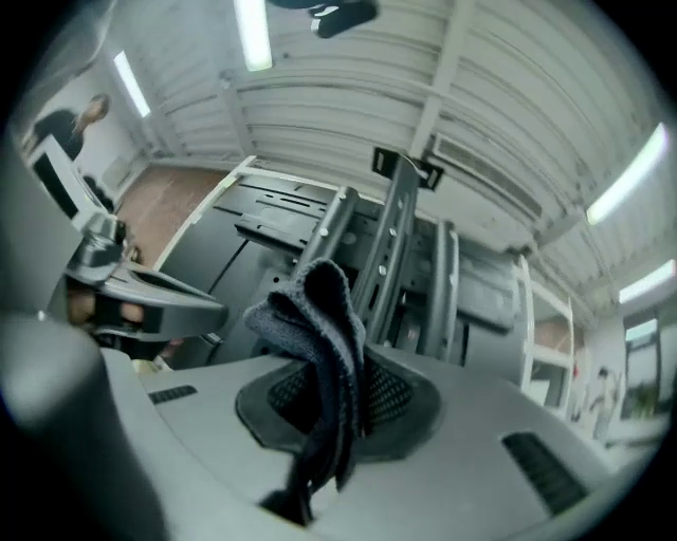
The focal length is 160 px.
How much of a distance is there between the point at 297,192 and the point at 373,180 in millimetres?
1504

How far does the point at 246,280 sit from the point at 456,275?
0.42 meters

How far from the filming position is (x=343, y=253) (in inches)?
11.53

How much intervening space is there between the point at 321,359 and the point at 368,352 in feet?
0.09

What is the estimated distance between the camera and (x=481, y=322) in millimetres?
251

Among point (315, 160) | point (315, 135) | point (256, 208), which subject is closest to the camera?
point (256, 208)

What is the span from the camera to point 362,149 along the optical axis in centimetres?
144.4

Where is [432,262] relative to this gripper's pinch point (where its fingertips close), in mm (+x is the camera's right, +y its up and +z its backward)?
(171, 61, -163)

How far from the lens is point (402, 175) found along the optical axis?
1.309ft

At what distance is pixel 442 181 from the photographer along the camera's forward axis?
1.11 meters

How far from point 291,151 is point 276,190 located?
1.77 metres

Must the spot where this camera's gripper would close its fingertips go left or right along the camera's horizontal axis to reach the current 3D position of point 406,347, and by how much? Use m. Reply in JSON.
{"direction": "right", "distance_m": 0.126}

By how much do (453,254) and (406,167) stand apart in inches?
12.88

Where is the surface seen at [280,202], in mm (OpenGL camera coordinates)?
(-144, 153, -349)

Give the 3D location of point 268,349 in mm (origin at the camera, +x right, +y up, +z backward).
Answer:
(-89, -99, -171)

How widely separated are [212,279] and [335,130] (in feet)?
5.83

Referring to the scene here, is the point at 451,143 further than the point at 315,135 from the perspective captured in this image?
No

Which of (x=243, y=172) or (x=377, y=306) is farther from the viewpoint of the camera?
(x=243, y=172)

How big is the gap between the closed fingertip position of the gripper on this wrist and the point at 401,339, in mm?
217

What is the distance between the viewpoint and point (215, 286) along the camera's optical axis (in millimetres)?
331

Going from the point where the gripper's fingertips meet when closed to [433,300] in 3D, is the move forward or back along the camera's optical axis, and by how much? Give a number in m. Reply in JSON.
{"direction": "forward", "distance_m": 0.120}

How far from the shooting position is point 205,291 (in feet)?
1.06

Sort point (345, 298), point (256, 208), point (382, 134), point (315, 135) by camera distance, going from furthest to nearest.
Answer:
point (315, 135) → point (382, 134) → point (256, 208) → point (345, 298)

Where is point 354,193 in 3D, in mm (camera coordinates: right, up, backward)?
(26, 145, -301)

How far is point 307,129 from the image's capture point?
4.686ft

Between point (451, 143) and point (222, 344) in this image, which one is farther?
point (451, 143)

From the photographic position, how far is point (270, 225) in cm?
31.6
